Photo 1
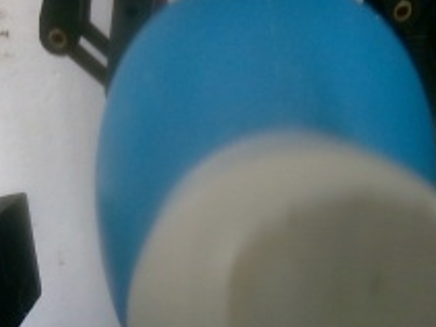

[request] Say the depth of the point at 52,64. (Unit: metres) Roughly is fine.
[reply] Approximately 0.27 metres
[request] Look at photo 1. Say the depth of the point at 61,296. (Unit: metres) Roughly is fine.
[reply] Approximately 0.31 metres
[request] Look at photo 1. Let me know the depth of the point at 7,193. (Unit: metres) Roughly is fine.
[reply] Approximately 0.29 metres
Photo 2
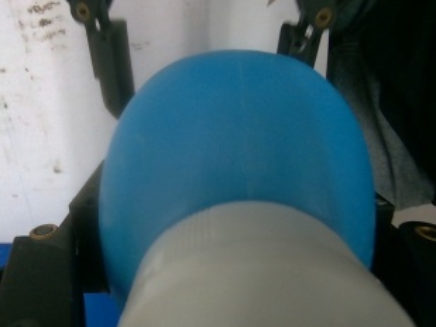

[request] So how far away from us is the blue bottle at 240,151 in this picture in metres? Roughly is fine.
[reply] Approximately 0.07 metres
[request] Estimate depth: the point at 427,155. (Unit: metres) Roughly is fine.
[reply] Approximately 0.37 metres
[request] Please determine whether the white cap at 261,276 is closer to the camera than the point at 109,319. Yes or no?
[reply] Yes
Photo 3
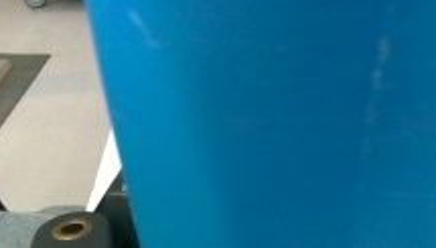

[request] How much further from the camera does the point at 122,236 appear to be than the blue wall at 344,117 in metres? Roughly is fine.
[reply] Approximately 0.04 metres
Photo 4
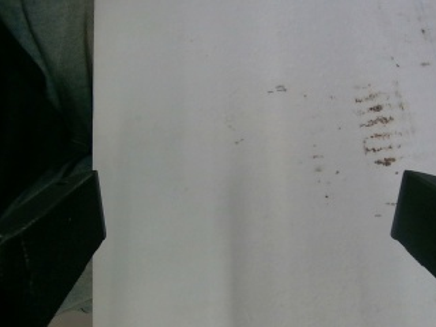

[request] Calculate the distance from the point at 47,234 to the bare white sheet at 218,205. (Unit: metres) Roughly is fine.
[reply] Approximately 0.17 metres
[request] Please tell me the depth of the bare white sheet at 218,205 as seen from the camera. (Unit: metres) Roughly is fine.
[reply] Approximately 0.23 metres
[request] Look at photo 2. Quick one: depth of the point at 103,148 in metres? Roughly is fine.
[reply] Approximately 0.28 metres
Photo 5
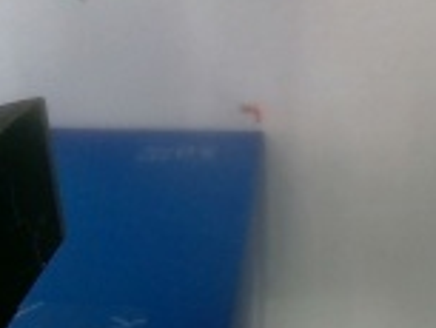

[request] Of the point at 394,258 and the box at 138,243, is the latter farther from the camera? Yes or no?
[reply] No
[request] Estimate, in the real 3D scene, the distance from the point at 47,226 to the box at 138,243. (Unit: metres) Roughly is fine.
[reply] Approximately 0.11 metres
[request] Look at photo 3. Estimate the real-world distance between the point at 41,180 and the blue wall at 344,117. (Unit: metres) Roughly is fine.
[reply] Approximately 1.26 metres
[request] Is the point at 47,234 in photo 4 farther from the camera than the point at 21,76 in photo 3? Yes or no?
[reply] No
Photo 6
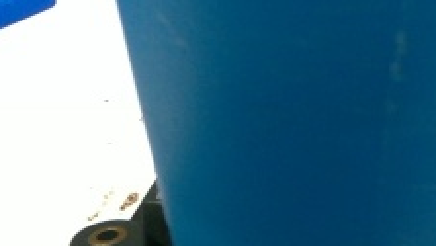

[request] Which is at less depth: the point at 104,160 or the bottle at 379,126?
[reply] The bottle at 379,126
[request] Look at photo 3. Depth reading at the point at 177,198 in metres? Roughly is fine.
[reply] Approximately 0.05 metres
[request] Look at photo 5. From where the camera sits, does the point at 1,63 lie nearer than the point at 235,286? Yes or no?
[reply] No
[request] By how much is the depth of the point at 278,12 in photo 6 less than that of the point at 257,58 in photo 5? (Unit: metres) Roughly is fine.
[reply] 0.25 metres
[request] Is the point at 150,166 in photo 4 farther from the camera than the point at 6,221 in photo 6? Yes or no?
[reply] Yes
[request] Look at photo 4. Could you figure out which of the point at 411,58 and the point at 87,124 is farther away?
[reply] The point at 87,124
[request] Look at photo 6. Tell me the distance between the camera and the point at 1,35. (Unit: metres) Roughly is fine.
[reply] Approximately 0.35 metres
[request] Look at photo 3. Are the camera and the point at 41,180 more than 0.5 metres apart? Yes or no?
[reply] Yes
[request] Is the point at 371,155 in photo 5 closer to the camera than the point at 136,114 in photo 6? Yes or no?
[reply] No
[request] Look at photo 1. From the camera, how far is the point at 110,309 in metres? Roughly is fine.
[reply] Approximately 0.31 metres
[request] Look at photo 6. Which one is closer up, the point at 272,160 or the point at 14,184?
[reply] The point at 272,160
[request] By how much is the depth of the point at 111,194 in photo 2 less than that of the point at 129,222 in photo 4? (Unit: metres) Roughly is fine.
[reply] 0.15 metres
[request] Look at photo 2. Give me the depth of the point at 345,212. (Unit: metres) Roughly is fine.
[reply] Approximately 0.08 metres
